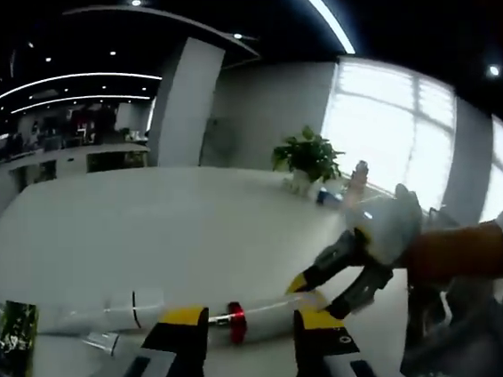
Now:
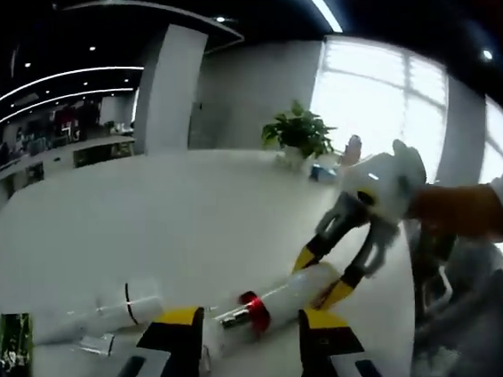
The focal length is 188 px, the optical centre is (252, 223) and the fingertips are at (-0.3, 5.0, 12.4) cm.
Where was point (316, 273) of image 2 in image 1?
[306, 298]
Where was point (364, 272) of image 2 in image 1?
[352, 306]
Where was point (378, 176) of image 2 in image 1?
[374, 217]
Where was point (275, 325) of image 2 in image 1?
[258, 338]
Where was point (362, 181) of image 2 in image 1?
[359, 220]
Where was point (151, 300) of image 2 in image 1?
[156, 308]
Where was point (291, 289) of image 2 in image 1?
[278, 309]
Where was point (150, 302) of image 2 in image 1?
[155, 310]
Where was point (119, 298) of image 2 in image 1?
[126, 302]
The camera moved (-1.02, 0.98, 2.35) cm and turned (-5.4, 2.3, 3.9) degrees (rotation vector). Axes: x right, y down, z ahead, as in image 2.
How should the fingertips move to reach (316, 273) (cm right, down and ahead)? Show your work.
Same point in image 1: (306, 298)
Lens distortion: small
With the camera's turn undone = (306, 298) rotated by (5.4, -2.3, -3.9) degrees = (301, 274)
Shift in x = 301 − 316 = -15 px
Pixels from centre = 301 − 252 = 49 px
Depth = (focal length × move right − pixels from centre × move ahead) ÷ shift = (188 × (-1.02) − 49 × 2.35) ÷ (-15) = (-191.76 − 115.15) ÷ (-15) = -306.91 ÷ (-15) = 20.5 cm
Right of the camera ≈ 7.5 cm
Down from the camera ≈ 5.8 cm
Offset = (right, down, depth) − fingertips = (7.5, 5.8, 20.5) − (-0.3, 5.0, 12.4) = (7.8, 0.8, 8.1) cm
Between the fingers? no
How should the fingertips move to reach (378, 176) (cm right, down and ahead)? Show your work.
Same point in image 1: (374, 217)
Lens distortion: too large to triangulate
Depth by eye ≈ 13.3 cm
Right of the camera ≈ 10.9 cm
Down from the camera ≈ -4.1 cm
Offset = (right, down, depth) − fingertips = (10.9, -4.1, 13.3) − (-0.3, 5.0, 12.4) = (11.2, -9.1, 0.9) cm
Between the fingers? no
